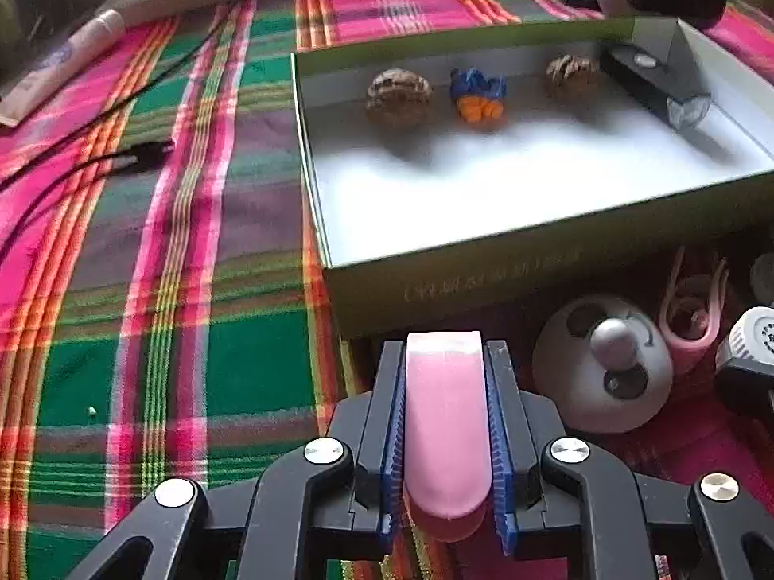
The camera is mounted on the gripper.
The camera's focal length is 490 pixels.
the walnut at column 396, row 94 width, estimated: 3.0 cm
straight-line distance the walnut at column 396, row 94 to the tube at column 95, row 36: 30.8 cm
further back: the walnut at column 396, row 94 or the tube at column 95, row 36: The tube
